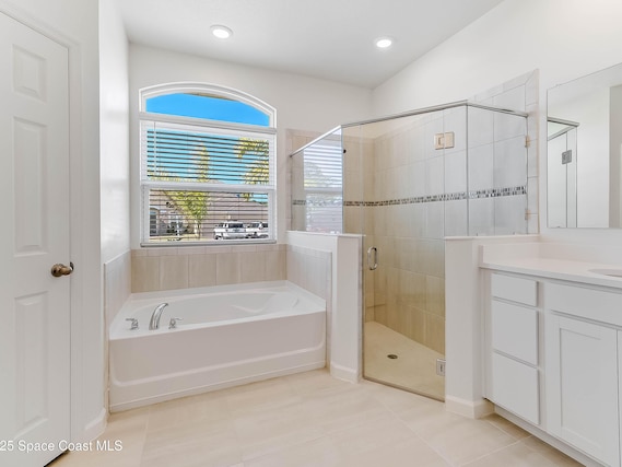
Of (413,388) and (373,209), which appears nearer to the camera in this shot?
(413,388)

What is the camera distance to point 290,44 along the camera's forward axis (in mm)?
2742

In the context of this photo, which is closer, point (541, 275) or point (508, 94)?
point (541, 275)

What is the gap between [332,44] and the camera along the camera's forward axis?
108 inches

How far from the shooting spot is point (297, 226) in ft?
10.5

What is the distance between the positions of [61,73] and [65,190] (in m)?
0.57

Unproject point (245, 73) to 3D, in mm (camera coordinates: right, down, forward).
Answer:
(-662, -1633, 3151)

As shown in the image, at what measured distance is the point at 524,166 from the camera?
2.05 meters

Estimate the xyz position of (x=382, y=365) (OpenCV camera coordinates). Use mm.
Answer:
(567, 1045, 2388)

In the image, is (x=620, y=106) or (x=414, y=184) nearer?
(x=620, y=106)

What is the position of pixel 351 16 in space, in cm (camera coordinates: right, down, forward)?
(32, -169, 236)

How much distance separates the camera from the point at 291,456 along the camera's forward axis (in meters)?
1.50

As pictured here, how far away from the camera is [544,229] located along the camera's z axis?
1.93m

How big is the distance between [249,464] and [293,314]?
104cm

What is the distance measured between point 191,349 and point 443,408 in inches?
65.6

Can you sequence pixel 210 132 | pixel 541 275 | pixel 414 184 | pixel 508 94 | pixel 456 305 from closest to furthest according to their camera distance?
1. pixel 541 275
2. pixel 456 305
3. pixel 508 94
4. pixel 414 184
5. pixel 210 132

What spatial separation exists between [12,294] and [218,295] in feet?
5.56

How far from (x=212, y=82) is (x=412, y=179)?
7.08ft

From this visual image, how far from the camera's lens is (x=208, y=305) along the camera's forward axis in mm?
2924

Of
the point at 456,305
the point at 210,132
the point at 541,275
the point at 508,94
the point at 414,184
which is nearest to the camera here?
the point at 541,275

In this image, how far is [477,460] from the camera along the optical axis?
143 centimetres

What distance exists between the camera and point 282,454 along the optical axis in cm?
152

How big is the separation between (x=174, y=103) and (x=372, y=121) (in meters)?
1.92
